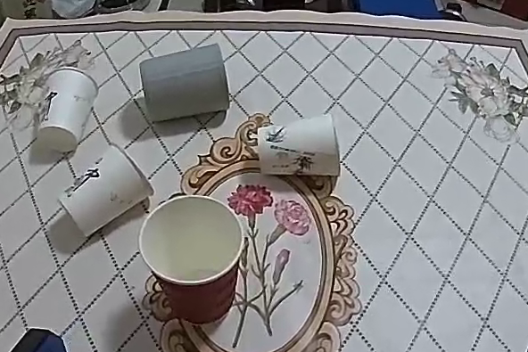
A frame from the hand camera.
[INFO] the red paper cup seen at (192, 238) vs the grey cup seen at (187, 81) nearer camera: The red paper cup
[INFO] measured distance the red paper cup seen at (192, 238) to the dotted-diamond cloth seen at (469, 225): 31.7 cm
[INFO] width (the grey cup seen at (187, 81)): 9.9 cm
